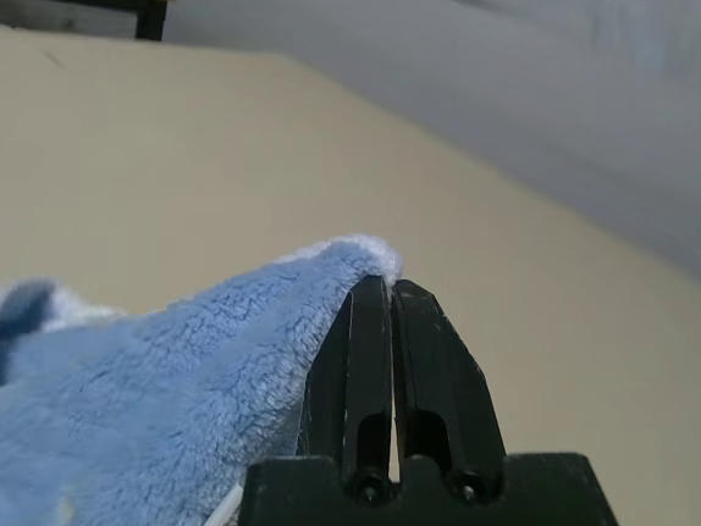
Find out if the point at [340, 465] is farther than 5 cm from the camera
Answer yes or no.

Yes.

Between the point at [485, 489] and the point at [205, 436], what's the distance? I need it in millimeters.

78

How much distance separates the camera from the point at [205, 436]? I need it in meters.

0.123

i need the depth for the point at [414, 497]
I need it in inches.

2.5

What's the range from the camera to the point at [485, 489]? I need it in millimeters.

70

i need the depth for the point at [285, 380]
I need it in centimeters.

12.5

